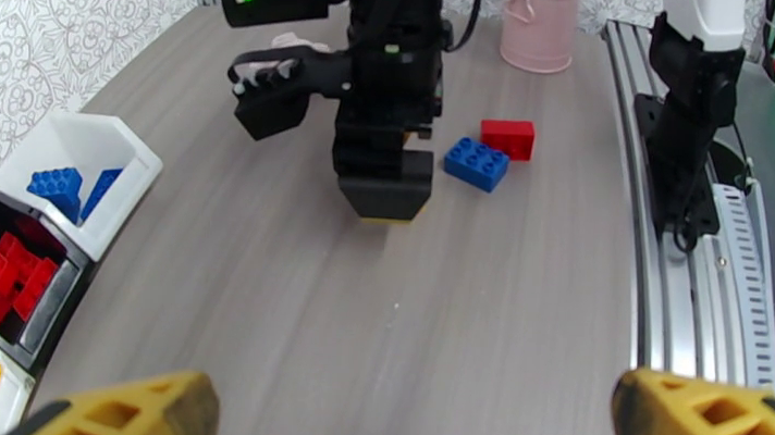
> If some code reports x(the blue lego @ 59,186) < x(the blue brick @ 479,165) for this photo, which way across the image, left or right, does its x-axis run?
Right
> If this image were projected onto a thin screen and watched from behind the screen, would the blue brick @ 479,165 appear to the left or right of the blue lego @ 59,186?
Left
